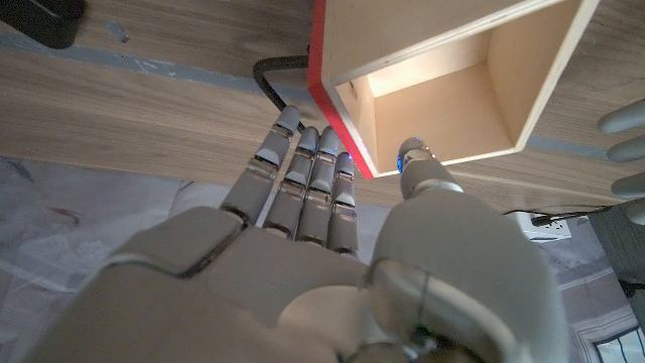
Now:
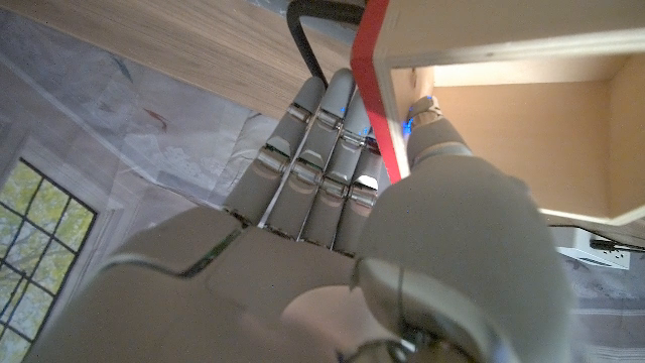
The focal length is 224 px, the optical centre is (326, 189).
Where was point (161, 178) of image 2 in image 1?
[73, 283]
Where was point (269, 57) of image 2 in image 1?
[178, 121]
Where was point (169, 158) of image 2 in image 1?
[83, 256]
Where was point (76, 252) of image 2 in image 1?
out of view
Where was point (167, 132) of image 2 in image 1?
[81, 227]
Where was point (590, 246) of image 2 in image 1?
[532, 224]
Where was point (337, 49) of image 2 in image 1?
[238, 98]
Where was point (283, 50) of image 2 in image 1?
[188, 111]
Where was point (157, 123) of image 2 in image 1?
[66, 220]
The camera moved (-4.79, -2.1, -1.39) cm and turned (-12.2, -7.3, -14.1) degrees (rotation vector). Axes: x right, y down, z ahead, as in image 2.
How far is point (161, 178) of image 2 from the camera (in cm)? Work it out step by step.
Match in image 1: (73, 283)
Lens distortion: small, but non-square pixels can throw off triangulation
Estimated depth ≈ 42.0 cm
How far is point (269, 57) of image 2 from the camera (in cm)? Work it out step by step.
Match in image 1: (178, 121)
Lens distortion: small, but non-square pixels can throw off triangulation
Estimated depth ≈ 29.8 cm
